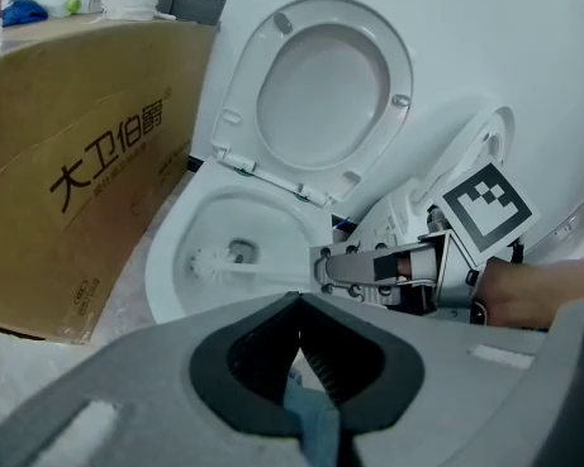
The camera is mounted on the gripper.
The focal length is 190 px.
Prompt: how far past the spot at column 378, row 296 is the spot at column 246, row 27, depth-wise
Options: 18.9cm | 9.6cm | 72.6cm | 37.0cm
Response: 18.9cm

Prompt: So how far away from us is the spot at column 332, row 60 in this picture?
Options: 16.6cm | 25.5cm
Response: 25.5cm

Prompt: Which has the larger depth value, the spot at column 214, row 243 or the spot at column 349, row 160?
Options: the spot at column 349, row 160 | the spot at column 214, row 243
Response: the spot at column 214, row 243

